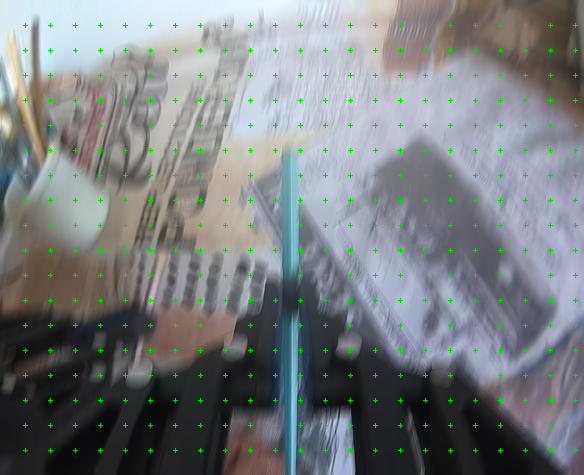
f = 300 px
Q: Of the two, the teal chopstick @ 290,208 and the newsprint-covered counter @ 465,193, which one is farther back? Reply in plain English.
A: The newsprint-covered counter, I'd say.
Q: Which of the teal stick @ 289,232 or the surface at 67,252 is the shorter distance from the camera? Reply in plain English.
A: That would be the teal stick @ 289,232.
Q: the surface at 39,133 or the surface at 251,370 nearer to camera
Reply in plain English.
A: The surface at 251,370 is the nearer one.
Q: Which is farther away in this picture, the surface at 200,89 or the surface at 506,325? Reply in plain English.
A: The surface at 200,89 sits farther back.
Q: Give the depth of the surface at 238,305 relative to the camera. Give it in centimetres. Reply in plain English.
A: 20 cm or so.
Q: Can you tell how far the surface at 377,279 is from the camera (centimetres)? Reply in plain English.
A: I'd estimate 18 cm.
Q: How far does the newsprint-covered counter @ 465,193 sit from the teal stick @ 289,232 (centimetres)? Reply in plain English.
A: ~14 cm
